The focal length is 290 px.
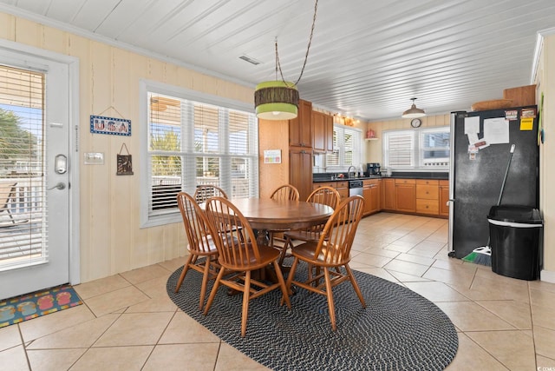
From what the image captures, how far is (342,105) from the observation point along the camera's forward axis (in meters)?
6.04

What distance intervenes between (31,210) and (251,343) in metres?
2.28

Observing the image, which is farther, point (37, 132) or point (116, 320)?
point (37, 132)

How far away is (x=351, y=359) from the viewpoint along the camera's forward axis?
169 centimetres

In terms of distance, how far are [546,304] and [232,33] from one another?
3.61 metres

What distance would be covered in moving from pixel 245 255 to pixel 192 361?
2.55 feet

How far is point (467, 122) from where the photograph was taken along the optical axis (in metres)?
3.42

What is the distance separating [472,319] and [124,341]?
2.46 m

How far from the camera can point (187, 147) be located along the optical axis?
3.70m

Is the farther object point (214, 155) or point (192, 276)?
point (214, 155)

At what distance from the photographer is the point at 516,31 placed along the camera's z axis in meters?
2.76

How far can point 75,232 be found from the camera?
277 centimetres

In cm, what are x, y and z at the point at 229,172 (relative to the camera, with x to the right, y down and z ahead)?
(-70, -19, 419)

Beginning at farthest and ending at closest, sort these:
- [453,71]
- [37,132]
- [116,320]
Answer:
[453,71] → [37,132] → [116,320]

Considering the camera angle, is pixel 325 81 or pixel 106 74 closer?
pixel 106 74

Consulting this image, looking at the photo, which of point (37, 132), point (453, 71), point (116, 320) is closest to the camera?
point (116, 320)

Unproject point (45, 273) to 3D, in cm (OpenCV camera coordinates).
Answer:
(-213, 80, 264)

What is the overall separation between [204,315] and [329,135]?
4.15 meters

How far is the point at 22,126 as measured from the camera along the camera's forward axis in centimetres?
248

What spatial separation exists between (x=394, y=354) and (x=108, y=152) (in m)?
3.07

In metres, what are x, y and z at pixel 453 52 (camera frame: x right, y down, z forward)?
(1.99, -1.50, 3.26)

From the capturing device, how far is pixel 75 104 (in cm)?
273

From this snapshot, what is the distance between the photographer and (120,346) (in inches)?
72.2
